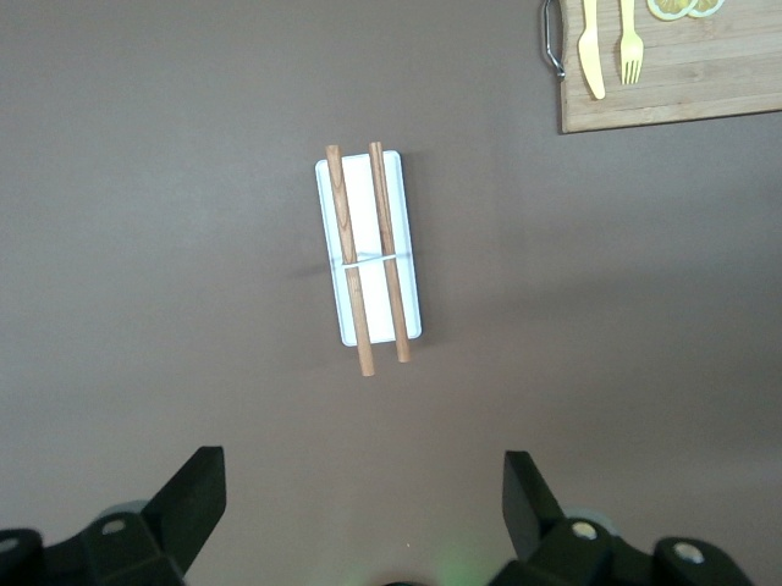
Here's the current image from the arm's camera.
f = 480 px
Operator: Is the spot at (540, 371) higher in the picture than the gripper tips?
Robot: Yes.
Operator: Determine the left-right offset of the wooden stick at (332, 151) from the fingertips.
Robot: I'd say 51 millimetres to the left.
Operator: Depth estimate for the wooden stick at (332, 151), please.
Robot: Roughly 465 millimetres.
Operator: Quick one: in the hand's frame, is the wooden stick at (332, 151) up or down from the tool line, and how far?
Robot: 179 millimetres up in the tool frame.
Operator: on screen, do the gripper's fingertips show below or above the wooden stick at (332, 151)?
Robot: The gripper's fingertips appear below the wooden stick at (332, 151) in the frame.
